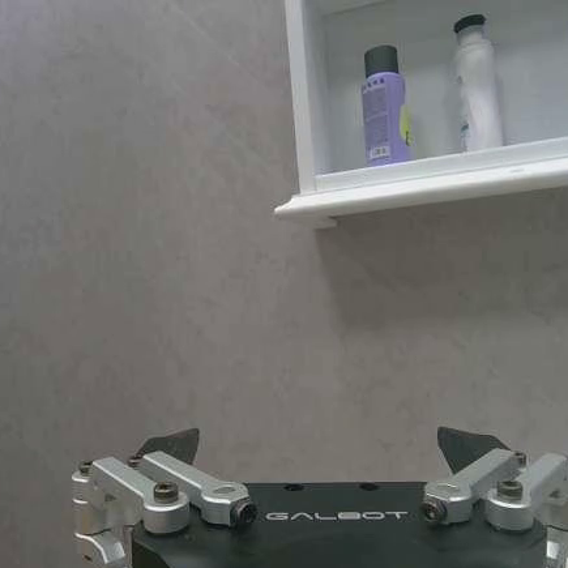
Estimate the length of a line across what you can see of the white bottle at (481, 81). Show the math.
Real span ≈ 3.5 cm
Edges: (458, 84), (494, 80)
Span in pixels = √((494 - 458)² + (84 - 80)²) = 36 px
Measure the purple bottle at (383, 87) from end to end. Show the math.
Real span ≈ 11.4 cm
Edges: (380, 46), (389, 162)
Span in pixels = √((389 - 380)² + (162 - 46)²) = 116 px
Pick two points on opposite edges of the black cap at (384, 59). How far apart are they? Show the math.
Real span ≈ 3.2 cm
Edges: (364, 62), (397, 58)
Span in pixels = √((397 - 364)² + (62 - 58)²) = 33 px
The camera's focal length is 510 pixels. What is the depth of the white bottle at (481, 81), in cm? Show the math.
Depth = focal length × real span / span in pixels = 510 × 3.5 / 36 = 49.6 cm
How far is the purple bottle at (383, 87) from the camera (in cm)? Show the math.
Depth = focal length × real span / span in pixels = 510 × 11.4 / 116 = 50.1 cm
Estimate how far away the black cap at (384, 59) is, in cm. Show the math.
Depth = focal length × real span / span in pixels = 510 × 3.2 / 33 = 49.5 cm
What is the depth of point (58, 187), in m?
0.729
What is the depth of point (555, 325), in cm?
54.1
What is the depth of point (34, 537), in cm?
80.0
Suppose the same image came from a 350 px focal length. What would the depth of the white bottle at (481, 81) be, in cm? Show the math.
Depth = focal length × real span / span in pixels = 350 × 3.5 / 36 = 34.0 cm
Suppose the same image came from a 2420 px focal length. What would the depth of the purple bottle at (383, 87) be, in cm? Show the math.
Depth = focal length × real span / span in pixels = 2420 × 11.4 / 116 = 237.8 cm
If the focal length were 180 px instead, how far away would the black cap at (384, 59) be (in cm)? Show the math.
Depth = focal length × real span / span in pixels = 180 × 3.2 / 33 = 17.5 cm
